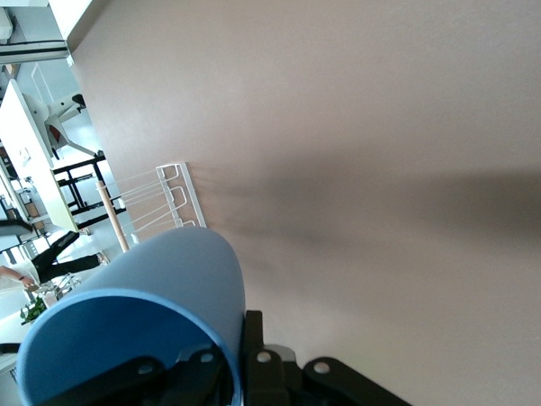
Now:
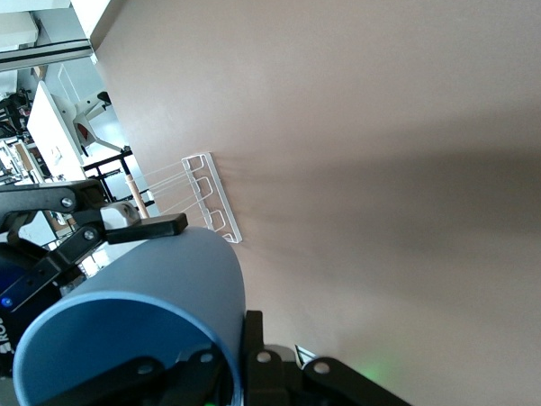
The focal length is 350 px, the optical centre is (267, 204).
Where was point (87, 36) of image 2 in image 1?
[64, 37]
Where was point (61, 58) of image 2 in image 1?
[36, 58]
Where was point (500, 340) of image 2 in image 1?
[463, 358]
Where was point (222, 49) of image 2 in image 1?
[202, 60]
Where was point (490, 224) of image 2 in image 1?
[455, 245]
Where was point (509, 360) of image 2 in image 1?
[470, 378]
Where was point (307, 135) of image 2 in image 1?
[283, 150]
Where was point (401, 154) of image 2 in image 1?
[372, 173]
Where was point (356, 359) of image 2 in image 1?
hidden
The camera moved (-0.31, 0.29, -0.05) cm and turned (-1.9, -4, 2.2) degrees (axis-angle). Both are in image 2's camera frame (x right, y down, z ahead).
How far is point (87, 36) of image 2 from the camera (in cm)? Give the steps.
Same point in image 1: (64, 37)
Lens distortion: small
Without the rotation = (64, 37) rotated by (1.9, 4, -2.2) degrees = (86, 36)
Shift in x = 86 - 87 = -1 px, too small to triangulate
Depth: about 106.3 cm
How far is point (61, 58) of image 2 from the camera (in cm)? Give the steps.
Same point in image 1: (36, 58)
Lens distortion: small
Without the rotation = (36, 58) rotated by (1.9, 4, -2.2) degrees = (61, 59)
Shift in y = 59 - 58 = 1 px, too small to triangulate
Depth: about 105.4 cm
